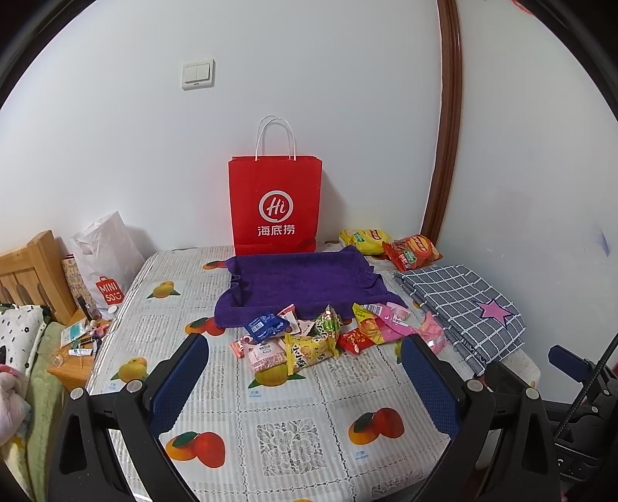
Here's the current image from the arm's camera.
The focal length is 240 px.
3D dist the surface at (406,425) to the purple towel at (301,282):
38 cm
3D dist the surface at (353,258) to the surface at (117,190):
74 cm
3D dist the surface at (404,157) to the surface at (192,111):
67 cm
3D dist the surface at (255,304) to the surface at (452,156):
80 cm
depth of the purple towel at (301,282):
56 cm
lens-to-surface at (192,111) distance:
48 cm
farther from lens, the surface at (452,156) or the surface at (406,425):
the surface at (452,156)
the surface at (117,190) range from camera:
53 cm
